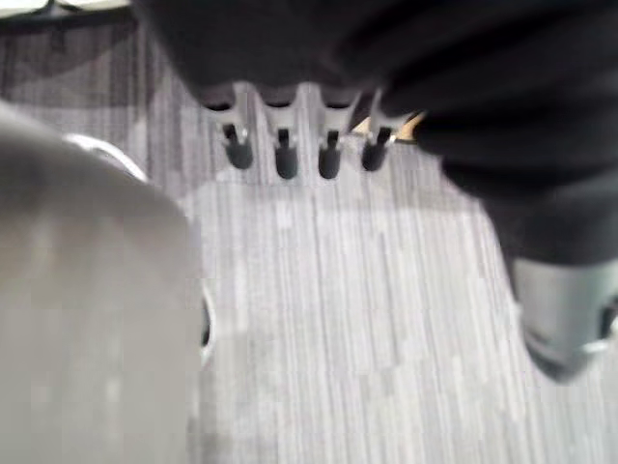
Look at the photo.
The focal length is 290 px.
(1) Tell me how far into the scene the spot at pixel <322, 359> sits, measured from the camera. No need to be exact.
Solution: 26 in
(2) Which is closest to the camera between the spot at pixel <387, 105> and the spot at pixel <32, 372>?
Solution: The spot at pixel <387, 105>
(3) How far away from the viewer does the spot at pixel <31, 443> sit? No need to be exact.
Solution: 4 in
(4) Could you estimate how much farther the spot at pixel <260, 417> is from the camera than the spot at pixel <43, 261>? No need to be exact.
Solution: 18 in
